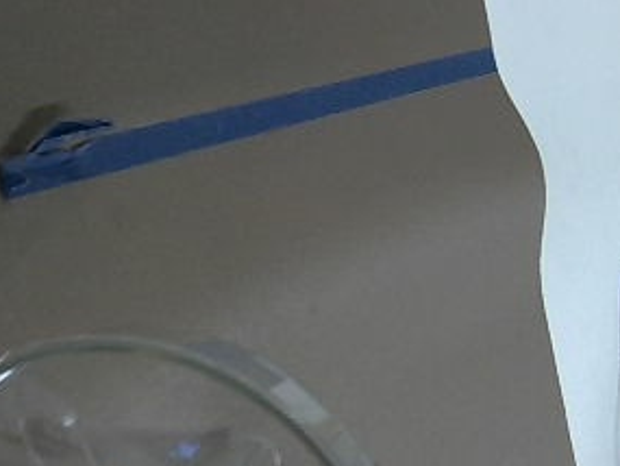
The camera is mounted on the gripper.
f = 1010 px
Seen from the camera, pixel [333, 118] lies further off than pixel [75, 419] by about 7.7cm.
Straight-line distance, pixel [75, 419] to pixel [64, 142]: 7.0cm.
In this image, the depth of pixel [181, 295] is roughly 28.1cm.
